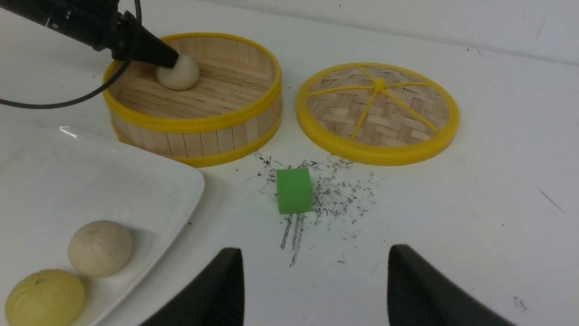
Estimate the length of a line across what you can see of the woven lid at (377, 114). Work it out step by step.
Physical span ≈ 21.3 cm
Opposite edges: (297, 100), (457, 128)
Span in pixels = √((457 - 297)² + (128 - 100)²) = 162 px
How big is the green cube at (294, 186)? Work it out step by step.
Physical span ≈ 4.7 cm
Opposite edges: (293, 169), (296, 213)
Span in pixels = √((296 - 293)² + (213 - 169)²) = 44 px
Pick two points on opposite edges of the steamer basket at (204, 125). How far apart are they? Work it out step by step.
Physical span ≈ 20.5 cm
Opposite edges: (106, 103), (281, 96)
Span in pixels = √((281 - 106)² + (103 - 96)²) = 175 px
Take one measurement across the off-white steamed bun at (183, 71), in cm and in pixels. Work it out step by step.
Physical span ≈ 5.4 cm
Opposite edges: (161, 84), (196, 64)
Span in pixels = √((196 - 161)² + (84 - 64)²) = 40 px
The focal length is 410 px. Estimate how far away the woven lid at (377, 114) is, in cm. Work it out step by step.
Distance = focal length × physical span / span in pixels = 410 × 21.3 / 162 = 53.9 cm
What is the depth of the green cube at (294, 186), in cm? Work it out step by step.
Distance = focal length × physical span / span in pixels = 410 × 4.7 / 44 = 43.8 cm
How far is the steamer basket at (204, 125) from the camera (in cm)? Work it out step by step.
Distance = focal length × physical span / span in pixels = 410 × 20.5 / 175 = 48.0 cm
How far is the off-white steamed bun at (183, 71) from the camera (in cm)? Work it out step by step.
Distance = focal length × physical span / span in pixels = 410 × 5.4 / 40 = 55.4 cm
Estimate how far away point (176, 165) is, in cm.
45.8
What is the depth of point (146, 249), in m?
0.40
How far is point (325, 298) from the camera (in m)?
0.37
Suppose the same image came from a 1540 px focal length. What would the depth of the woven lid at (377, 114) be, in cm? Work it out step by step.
Distance = focal length × physical span / span in pixels = 1540 × 21.3 / 162 = 202.5 cm
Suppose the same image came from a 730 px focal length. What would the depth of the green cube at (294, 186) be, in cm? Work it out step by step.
Distance = focal length × physical span / span in pixels = 730 × 4.7 / 44 = 78.0 cm
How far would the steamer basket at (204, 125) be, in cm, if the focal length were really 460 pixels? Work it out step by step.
Distance = focal length × physical span / span in pixels = 460 × 20.5 / 175 = 53.9 cm
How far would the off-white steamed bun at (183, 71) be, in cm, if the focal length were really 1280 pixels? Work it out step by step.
Distance = focal length × physical span / span in pixels = 1280 × 5.4 / 40 = 172.8 cm
